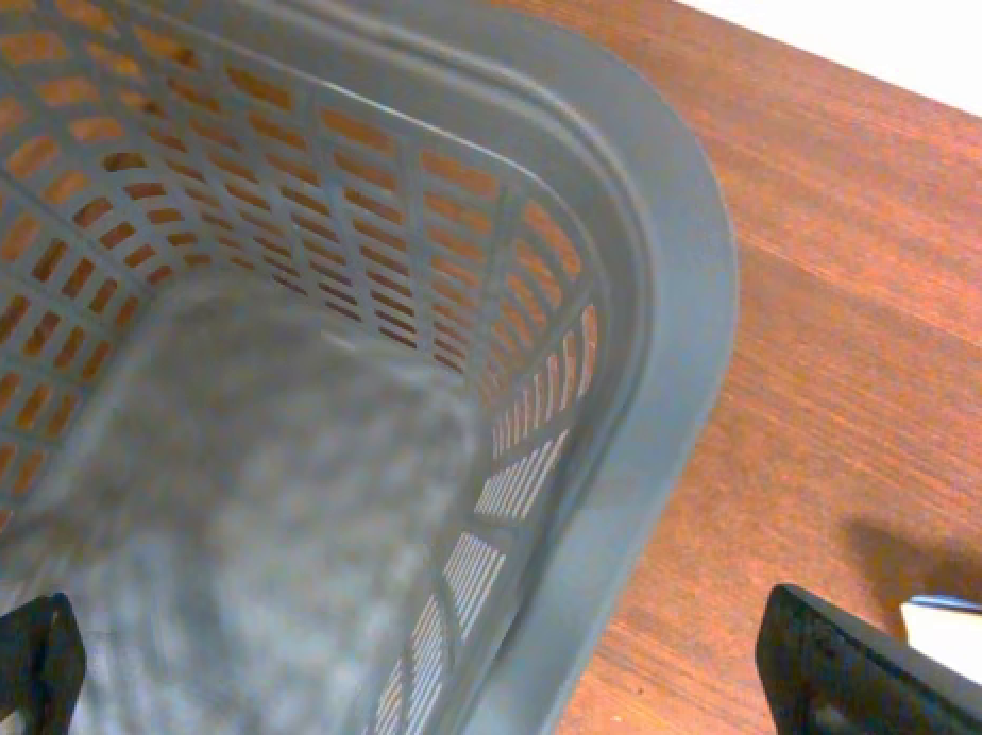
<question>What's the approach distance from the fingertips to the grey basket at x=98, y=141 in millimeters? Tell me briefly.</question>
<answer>Approximately 262 millimetres.</answer>
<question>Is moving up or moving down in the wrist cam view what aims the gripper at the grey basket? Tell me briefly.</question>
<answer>Up, toward the grey basket.</answer>
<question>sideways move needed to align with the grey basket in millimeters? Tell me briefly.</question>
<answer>151 millimetres left, more or less.</answer>
